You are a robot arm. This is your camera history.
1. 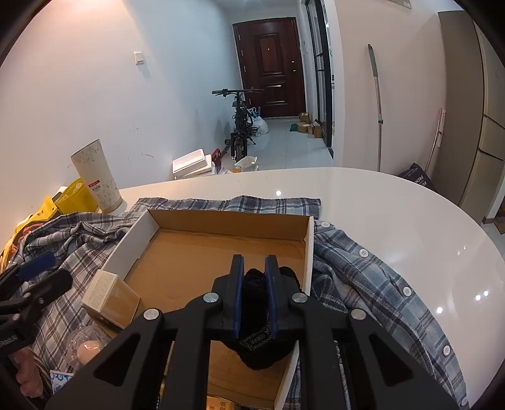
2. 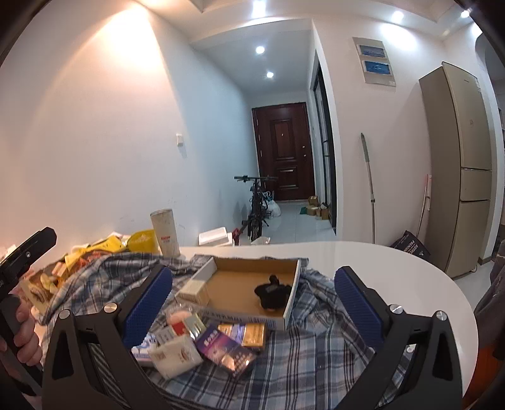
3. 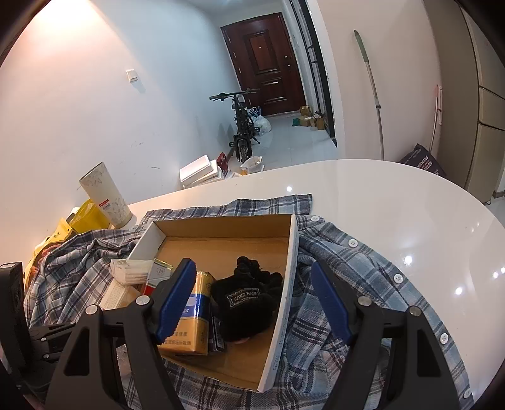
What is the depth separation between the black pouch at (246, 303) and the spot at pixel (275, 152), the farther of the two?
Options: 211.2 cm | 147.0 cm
211.2 cm
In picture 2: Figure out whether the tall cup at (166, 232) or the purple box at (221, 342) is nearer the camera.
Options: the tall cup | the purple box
the purple box
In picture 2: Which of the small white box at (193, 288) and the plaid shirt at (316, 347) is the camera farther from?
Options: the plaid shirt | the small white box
the small white box
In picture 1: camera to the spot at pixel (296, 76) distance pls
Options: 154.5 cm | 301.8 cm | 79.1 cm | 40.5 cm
301.8 cm
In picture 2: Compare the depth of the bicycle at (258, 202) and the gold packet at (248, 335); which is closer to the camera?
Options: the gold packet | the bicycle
the gold packet
